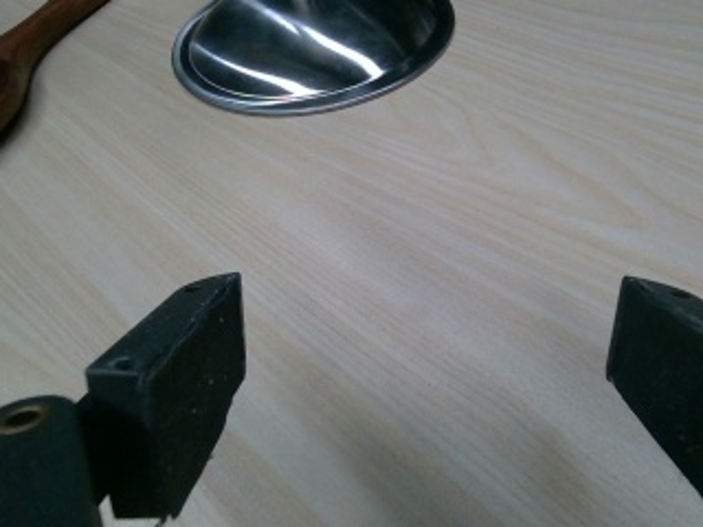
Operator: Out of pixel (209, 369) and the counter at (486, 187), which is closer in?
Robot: pixel (209, 369)
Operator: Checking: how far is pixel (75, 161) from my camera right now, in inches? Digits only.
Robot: 8.5
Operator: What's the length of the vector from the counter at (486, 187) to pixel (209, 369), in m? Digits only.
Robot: 0.126
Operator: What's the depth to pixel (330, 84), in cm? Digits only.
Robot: 21.9
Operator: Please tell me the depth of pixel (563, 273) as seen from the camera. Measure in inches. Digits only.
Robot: 5.8
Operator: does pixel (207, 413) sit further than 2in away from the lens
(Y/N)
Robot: Y.
